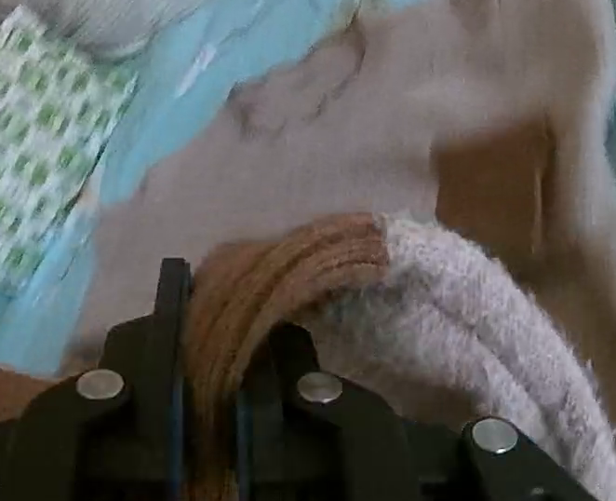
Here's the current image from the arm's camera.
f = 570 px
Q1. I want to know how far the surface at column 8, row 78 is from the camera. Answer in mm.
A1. 634 mm

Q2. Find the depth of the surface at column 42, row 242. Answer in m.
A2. 0.66 m

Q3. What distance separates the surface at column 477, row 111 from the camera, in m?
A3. 0.29 m

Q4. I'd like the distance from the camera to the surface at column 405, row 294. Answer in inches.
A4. 4 in

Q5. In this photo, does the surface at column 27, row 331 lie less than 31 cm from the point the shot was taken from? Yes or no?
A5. No

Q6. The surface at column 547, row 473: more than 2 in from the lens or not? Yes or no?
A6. Yes

